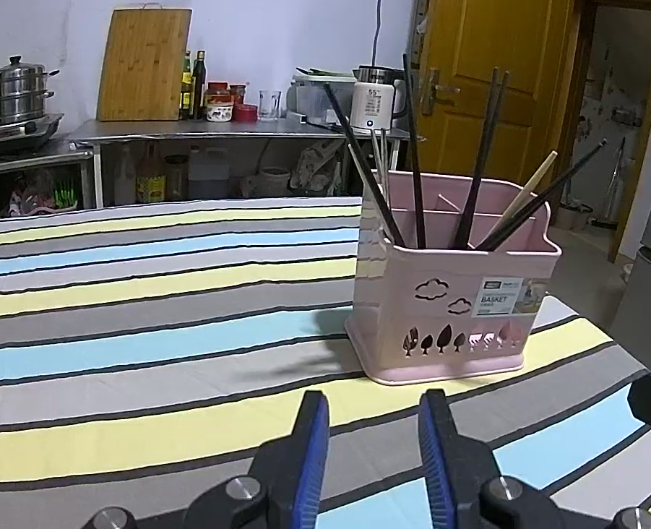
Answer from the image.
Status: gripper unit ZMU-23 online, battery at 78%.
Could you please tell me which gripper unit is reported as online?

The gripper unit reported as online is ZMU-23.

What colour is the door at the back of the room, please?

Yellowish brown

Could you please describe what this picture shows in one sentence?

A robot gripper faces a pink basket holding chopstick-like sticks on a table with a striped cloth, with a kitchen counter and a door in the background.

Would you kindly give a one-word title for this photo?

Kitchen

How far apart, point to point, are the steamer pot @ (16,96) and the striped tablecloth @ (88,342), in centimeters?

121.9 cm

